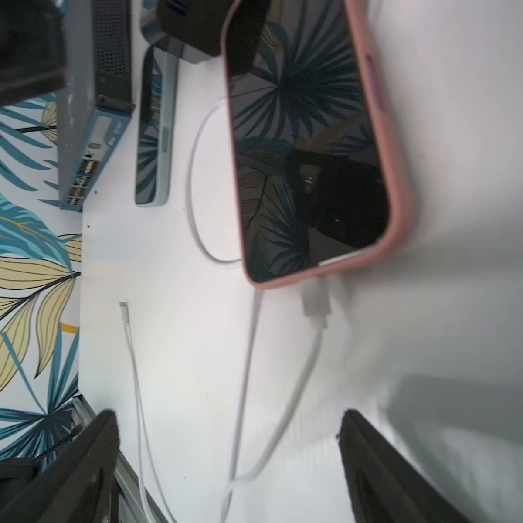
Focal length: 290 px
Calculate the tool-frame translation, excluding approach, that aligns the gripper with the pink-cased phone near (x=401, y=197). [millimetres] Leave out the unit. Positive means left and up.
(-49, 65)

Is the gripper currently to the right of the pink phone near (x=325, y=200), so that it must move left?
no

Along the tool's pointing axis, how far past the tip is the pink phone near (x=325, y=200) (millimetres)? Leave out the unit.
42

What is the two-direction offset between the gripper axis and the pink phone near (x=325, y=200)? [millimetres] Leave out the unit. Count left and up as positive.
(-35, 57)

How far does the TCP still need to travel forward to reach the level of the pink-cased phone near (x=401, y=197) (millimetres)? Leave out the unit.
21

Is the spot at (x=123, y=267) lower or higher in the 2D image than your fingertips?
higher

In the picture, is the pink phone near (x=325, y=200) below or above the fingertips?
above

